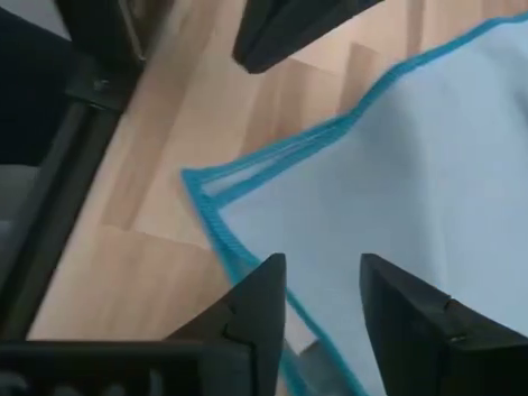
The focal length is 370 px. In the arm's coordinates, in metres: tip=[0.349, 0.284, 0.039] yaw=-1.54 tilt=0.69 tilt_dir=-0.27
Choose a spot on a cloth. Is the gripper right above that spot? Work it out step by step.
Cloth: pixel (472, 178)
Where the gripper would land: (283, 281)
Error right in the picture ≈ 0.108 m
Error up in the picture ≈ 0.058 m
Picture right, in the arm's axes = (cos(yaw), sin(yaw)) = (cos(-1.54), sin(-1.54)) = (0.031, -1.000)
Picture up, in the arm's axes = (-sin(yaw), cos(yaw)) = (1.000, 0.031)
Move = error right × picture right + error up × picture up = 0.108 × (0.031, -1.000) + 0.058 × (1.000, 0.031) = (0.061, -0.106) m
Goal = tip + move = (0.349, 0.284) + (0.061, -0.106) = (0.410, 0.178) m
Distance to move = √(0.061² + (-0.106)²) = 0.122 m
Lined up (within 0.02 m)? 0.122 ≥ 0.02, so no
